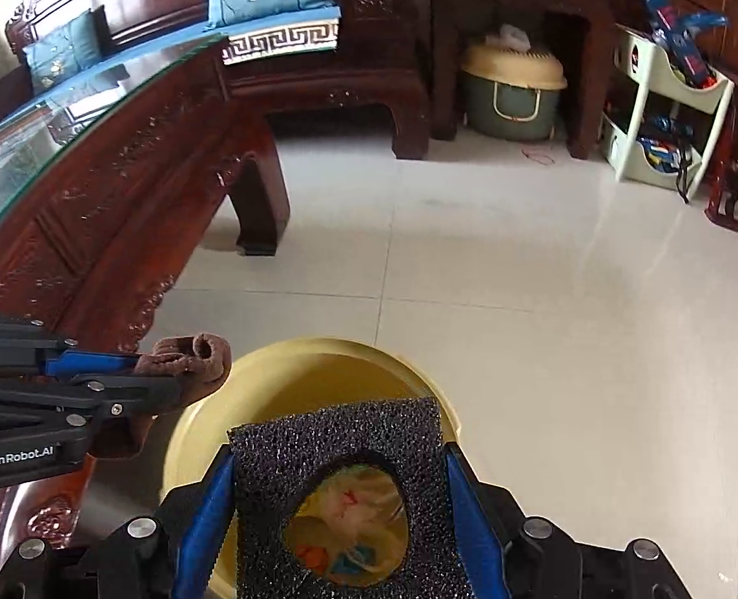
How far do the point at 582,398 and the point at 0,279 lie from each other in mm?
843

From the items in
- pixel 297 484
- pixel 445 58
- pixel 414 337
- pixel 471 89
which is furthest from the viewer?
pixel 471 89

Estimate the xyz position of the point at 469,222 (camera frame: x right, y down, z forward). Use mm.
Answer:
(245, -192, 940)

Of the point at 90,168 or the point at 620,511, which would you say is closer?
the point at 90,168

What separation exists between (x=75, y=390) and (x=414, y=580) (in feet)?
0.428

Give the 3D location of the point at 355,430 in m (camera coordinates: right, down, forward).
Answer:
(-0.004, 0.037, 0.110)

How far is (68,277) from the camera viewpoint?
33.1 cm

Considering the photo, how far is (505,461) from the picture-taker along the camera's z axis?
1.877 ft

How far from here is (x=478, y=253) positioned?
0.870 m

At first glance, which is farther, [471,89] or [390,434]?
[471,89]

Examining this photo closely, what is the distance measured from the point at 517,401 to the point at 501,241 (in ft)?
1.335

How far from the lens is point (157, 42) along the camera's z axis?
1187mm

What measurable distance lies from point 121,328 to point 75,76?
171.3 cm

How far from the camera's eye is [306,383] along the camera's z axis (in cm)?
44.8

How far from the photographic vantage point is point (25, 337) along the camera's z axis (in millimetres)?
130

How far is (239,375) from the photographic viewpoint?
39.6cm

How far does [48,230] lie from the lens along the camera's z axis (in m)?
0.297
